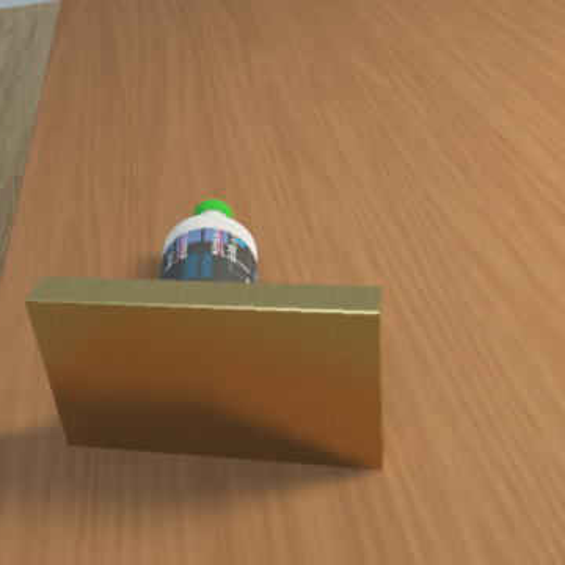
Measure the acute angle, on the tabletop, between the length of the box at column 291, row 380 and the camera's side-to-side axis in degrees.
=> 9°
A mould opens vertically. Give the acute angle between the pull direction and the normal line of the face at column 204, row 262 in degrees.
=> 5°
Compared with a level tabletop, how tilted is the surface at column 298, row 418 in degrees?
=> 90°
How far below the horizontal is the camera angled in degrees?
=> 34°
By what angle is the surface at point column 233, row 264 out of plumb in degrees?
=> 52°
